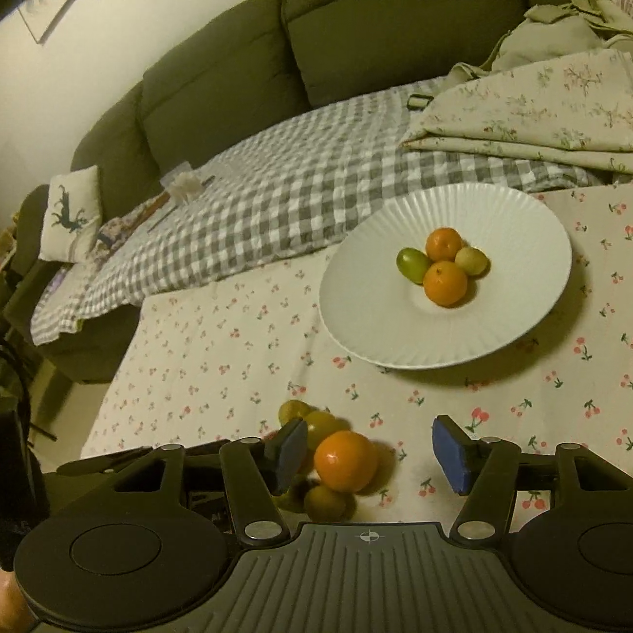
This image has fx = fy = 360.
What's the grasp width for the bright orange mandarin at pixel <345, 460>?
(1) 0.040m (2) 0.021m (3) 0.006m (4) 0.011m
1
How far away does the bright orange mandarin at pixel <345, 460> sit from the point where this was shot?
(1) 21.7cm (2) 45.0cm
1
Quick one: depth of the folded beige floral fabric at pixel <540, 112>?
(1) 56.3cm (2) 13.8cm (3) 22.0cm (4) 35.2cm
4
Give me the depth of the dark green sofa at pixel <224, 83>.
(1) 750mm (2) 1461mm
1
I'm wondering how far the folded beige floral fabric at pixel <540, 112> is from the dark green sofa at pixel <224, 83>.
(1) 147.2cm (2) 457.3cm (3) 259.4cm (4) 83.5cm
4
